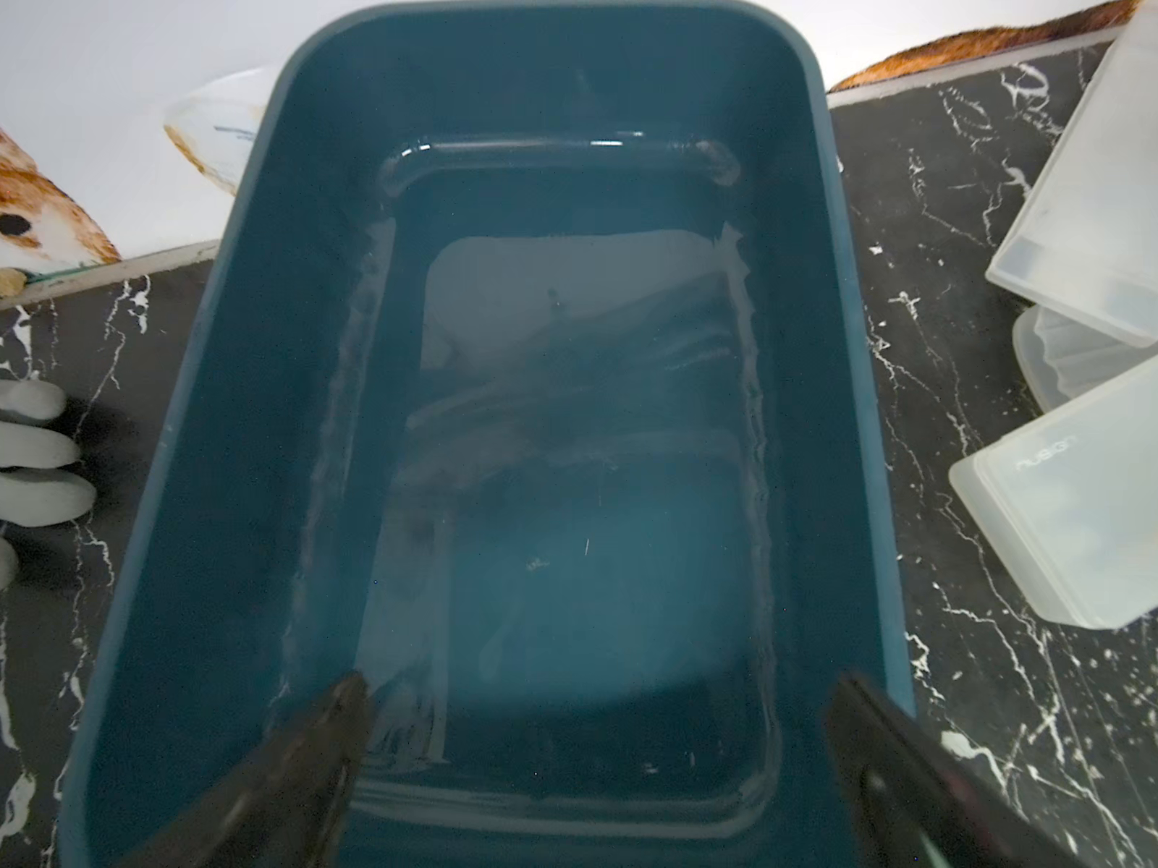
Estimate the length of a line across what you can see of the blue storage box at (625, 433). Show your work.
Real span: about 24.9 cm
Edges: (164, 435), (879, 433)
Span in pixels = sqrt((879 - 164)^2 + (435 - 433)^2) = 715 px
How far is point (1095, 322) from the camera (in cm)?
22.0
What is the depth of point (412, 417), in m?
0.248
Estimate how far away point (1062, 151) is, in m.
0.237
